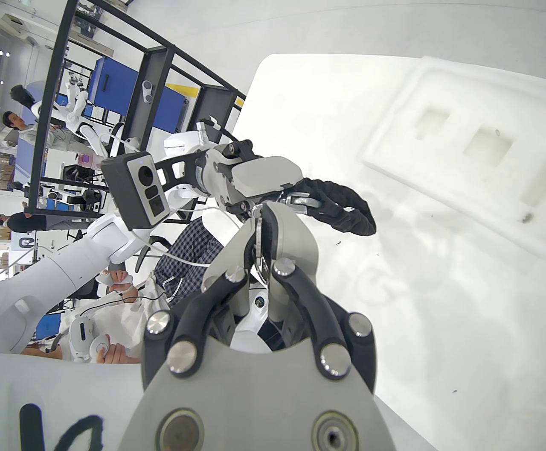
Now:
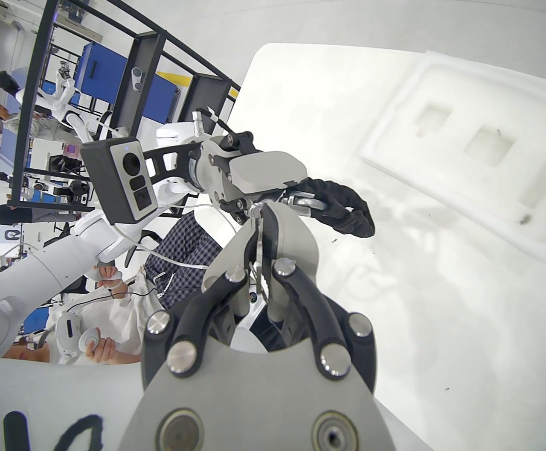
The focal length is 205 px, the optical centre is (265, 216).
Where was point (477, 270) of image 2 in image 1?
[481, 270]
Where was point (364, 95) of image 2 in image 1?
[365, 100]
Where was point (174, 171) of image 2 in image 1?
[182, 178]
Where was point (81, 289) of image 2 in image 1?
[93, 295]
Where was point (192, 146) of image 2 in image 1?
[198, 155]
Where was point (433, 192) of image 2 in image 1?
[434, 193]
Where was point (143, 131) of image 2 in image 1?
[153, 141]
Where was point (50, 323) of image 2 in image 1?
[64, 327]
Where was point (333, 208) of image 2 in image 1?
[327, 205]
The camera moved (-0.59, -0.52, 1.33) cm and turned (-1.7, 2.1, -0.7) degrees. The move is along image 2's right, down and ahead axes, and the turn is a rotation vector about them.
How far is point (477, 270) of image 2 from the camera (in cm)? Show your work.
In image 1: (481, 270)
Lens distortion: too large to triangulate
Depth ≈ 29.2 cm
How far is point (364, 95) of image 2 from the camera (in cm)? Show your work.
In image 1: (365, 100)
Lens distortion: too large to triangulate
Depth ≈ 40.7 cm
